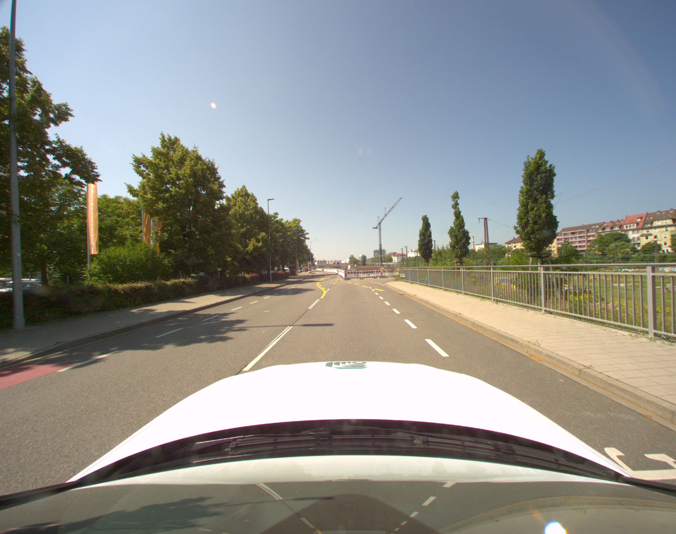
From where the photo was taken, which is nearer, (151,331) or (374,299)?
(151,331)

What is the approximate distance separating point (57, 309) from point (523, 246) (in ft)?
54.6

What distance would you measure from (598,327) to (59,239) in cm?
1590

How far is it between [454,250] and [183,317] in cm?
1542

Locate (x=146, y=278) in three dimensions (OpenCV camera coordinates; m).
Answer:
(-10.77, 0.69, 13.86)

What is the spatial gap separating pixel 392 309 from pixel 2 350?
9558mm

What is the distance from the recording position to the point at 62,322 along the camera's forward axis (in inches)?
307

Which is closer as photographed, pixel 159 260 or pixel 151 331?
pixel 151 331

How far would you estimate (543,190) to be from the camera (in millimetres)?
9551

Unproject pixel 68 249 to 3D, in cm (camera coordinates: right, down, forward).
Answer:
(-1669, -93, 1541)

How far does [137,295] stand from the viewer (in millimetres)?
11344

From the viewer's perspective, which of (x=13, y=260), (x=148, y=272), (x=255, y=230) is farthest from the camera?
(x=255, y=230)

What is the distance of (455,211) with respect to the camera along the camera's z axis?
1655 centimetres

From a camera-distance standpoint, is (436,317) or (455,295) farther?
(455,295)

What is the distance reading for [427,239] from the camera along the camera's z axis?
2399 cm

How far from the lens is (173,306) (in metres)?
10.8

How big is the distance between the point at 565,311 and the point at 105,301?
1500 centimetres

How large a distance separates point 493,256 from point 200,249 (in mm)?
47702

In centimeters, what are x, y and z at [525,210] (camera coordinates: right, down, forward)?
(706, -210, 975)

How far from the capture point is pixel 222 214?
1803 cm

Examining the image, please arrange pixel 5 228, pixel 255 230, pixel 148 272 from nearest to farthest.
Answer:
pixel 5 228 → pixel 148 272 → pixel 255 230

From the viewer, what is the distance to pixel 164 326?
25.0 ft

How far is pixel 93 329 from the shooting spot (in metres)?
6.88
